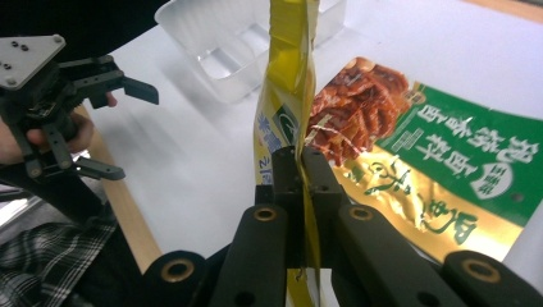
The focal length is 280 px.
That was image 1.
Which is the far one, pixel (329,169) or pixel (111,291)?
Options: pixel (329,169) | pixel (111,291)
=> pixel (111,291)
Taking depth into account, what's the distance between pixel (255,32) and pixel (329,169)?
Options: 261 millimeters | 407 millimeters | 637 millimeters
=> 407 millimeters
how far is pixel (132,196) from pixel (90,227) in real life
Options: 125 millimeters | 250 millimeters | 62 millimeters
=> 125 millimeters
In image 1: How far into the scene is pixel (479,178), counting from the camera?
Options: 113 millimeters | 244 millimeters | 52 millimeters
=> 244 millimeters
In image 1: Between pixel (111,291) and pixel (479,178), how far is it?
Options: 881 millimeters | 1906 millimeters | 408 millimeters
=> 408 millimeters
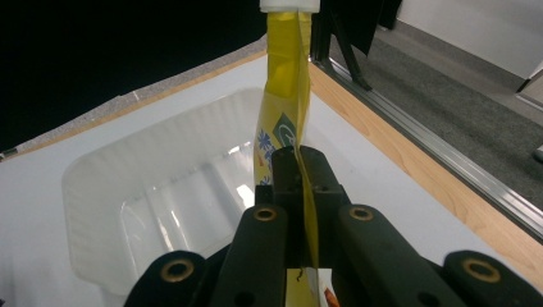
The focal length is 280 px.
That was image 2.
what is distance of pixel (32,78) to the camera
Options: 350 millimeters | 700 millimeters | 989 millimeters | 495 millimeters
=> 989 millimeters
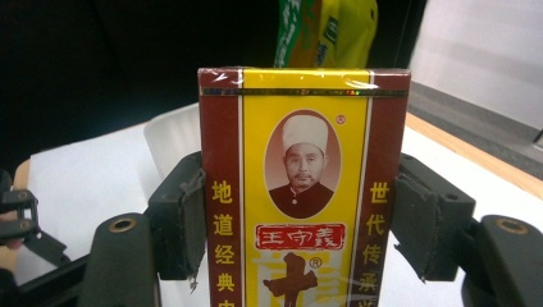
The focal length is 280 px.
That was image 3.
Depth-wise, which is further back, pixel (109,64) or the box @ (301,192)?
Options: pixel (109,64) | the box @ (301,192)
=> pixel (109,64)
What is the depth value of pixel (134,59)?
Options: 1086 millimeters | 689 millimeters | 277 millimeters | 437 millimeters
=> 1086 millimeters
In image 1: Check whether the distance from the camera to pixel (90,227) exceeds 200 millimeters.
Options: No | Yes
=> Yes
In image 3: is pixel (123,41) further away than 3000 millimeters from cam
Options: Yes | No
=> No
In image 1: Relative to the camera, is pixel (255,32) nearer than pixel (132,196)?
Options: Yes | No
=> No
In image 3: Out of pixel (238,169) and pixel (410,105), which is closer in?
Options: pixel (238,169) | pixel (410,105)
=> pixel (238,169)
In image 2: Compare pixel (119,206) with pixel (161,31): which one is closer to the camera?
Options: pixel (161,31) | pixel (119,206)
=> pixel (119,206)
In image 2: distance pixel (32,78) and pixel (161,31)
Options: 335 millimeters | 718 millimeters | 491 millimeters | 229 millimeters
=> 491 millimeters
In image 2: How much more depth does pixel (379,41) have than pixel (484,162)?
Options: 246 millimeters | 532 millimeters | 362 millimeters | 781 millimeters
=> 532 millimeters
